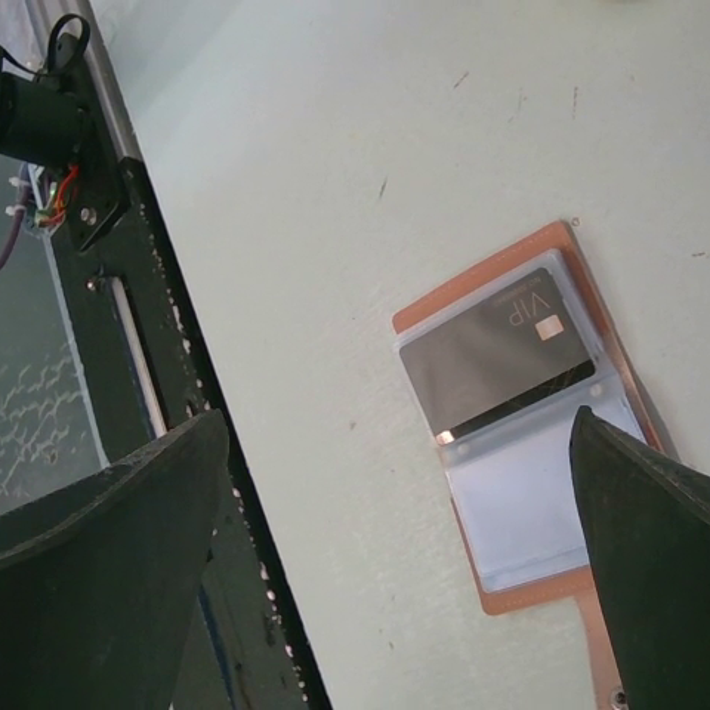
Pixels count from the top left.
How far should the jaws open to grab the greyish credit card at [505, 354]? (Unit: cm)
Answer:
Looks like 5.3 centimeters.
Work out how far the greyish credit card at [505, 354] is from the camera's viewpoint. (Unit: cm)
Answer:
I'd estimate 29.6 centimeters.
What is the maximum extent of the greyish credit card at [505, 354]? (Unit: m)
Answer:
I'd put the greyish credit card at [505, 354] at 0.084 meters.
